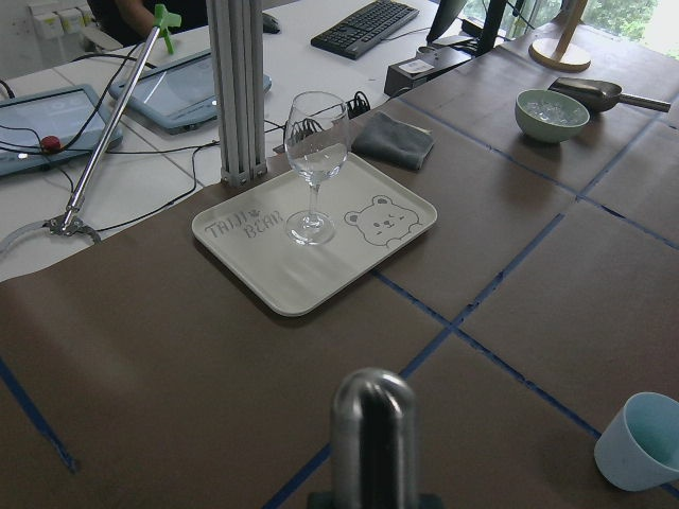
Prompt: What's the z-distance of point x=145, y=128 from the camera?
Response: 1.008 m

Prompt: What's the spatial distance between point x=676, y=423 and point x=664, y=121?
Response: 0.814 m

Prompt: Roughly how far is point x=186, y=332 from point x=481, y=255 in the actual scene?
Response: 0.411 m

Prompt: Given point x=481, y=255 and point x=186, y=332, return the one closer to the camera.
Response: Point x=186, y=332

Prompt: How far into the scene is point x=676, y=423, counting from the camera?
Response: 0.473 m

